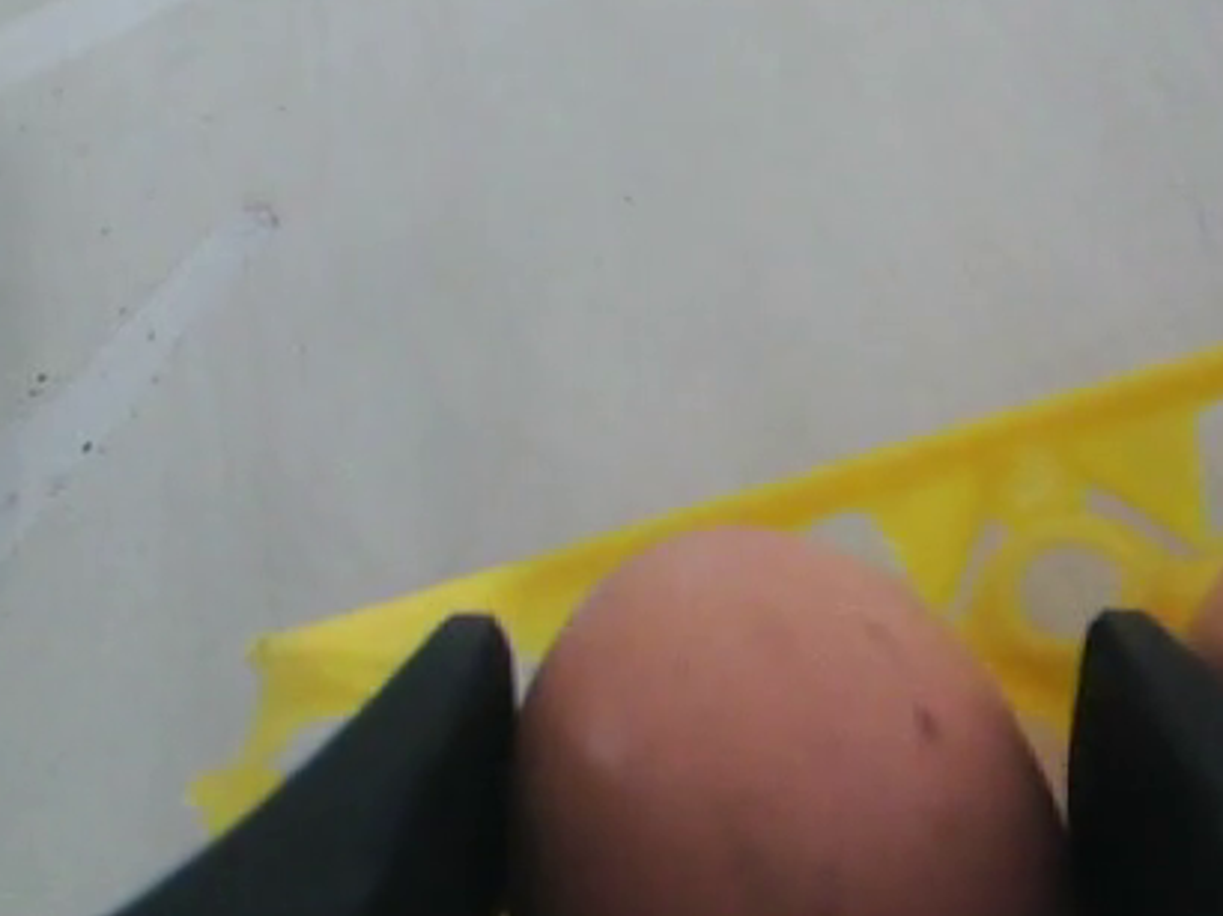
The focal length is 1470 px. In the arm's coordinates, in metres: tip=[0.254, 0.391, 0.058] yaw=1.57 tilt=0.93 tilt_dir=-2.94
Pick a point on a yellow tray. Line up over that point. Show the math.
Yellow tray: at (1114, 475)
Where the gripper would land: (800, 715)
Offset right in the image ≈ 0.026 m
Offset up in the image ≈ 0.047 m
Image right, in the arm's axes = (cos(yaw), sin(yaw)) = (cos(1.57), sin(1.57)) = (0.001, 1.000)
Image up, in the arm's axes = (-sin(yaw), cos(yaw)) = (-1.000, 0.001)
Move = offset right × image right + offset up × image up = 0.026 × (0.001, 1.000) + 0.047 × (-1.000, 0.001) = (-0.047, 0.026) m
Goal = tip + move = (0.254, 0.391) + (-0.047, 0.026) = (0.207, 0.417) m
Distance to move = √((-0.047)² + 0.026²) = 0.054 m
Lined up already (within 0.02 m)? 0.054 ≥ 0.02, so no
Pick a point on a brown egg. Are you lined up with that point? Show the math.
Brown egg: at (794, 872)
Where the gripper would land: (800, 715)
Offset right in the image ≈ 0.006 m
Offset up in the image ≈ -0.017 m
Image right, in the arm's axes = (cos(yaw), sin(yaw)) = (cos(1.57), sin(1.57)) = (0.001, 1.000)
Image up, in the arm's axes = (-sin(yaw), cos(yaw)) = (-1.000, 0.001)
Move = offset right × image right + offset up × image up = 0.006 × (0.001, 1.000) + (-0.017) × (-1.000, 0.001) = (0.017, 0.006) m
Goal = tip + move = (0.254, 0.391) + (0.017, 0.006) = (0.271, 0.397) m
Distance to move = √(0.017² + 0.006²) = 0.018 m
Lined up (within 0.02 m)? 0.018 < 0.02, so yes
